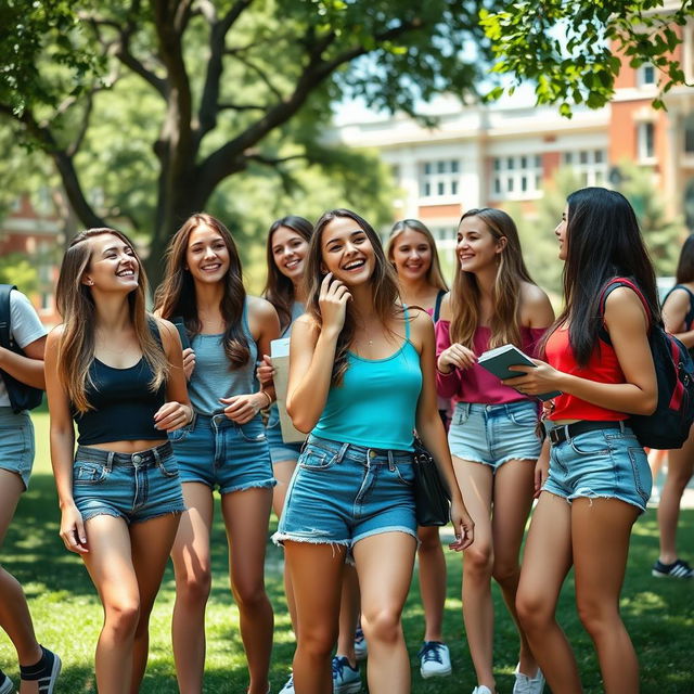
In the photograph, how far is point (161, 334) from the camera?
493 cm

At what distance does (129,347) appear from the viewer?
480 centimetres

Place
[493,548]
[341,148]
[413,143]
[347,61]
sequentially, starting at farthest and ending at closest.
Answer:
[413,143]
[341,148]
[347,61]
[493,548]

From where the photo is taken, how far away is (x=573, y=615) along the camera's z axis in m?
7.56

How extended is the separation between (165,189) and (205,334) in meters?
11.0

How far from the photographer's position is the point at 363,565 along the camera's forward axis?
426 cm

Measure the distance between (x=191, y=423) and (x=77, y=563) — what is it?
16.8 feet

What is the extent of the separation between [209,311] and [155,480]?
1.34 meters

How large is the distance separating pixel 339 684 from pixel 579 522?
2.06m

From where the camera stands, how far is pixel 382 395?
445cm

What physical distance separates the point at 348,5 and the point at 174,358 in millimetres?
6710

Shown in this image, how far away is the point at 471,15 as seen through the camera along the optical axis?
14531mm

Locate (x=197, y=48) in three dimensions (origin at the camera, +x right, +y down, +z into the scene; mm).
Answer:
(-4193, -8402, 30438)

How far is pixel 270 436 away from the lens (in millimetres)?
6359

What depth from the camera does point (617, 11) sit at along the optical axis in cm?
598

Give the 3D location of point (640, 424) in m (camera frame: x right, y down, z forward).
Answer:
(1.23, 0.32, 4.53)

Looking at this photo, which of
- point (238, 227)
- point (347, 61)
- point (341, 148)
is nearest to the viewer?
point (347, 61)

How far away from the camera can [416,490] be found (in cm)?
444

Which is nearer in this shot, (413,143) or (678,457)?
(678,457)

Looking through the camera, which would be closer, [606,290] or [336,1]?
[606,290]

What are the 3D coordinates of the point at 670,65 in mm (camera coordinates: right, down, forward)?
(1934, -1681, 6465)

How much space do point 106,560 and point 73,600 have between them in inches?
166

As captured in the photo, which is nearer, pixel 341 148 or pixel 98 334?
pixel 98 334
